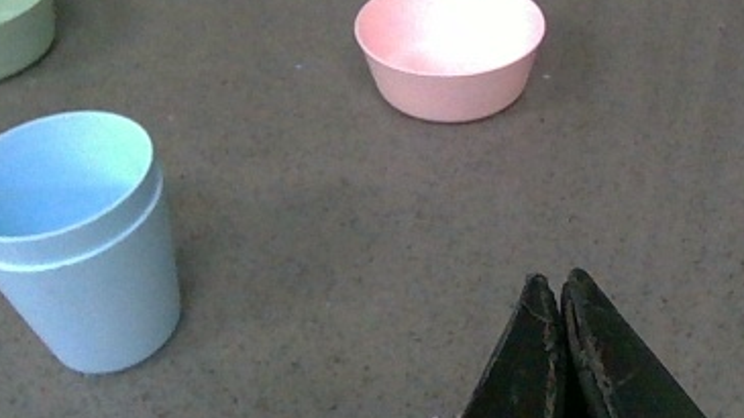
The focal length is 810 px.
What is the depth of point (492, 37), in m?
0.568
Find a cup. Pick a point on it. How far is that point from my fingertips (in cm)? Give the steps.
Where the fingertips would meet: at (553, 294), depth ≈ 10.0 cm
Cup: at (56, 204), depth ≈ 35.8 cm
Ahead = object depth − fingertip depth = 35.8 − 10.0 = 25.8 cm
Right of the fingertips ≈ -20.0 cm
Down from the fingertips ≈ 1.9 cm
Distance = √(ahead² + right² + down²) = √(25.8² + (-20.0)² + 1.9²) = 32.7 cm
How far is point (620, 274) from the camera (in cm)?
40.7
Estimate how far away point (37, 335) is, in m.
0.343
